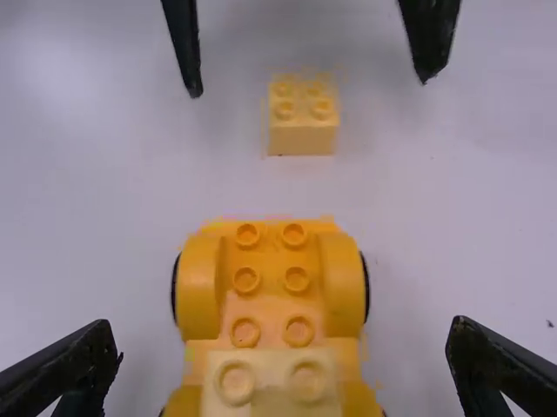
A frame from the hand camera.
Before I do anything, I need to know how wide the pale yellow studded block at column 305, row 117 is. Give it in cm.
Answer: 3 cm wide.
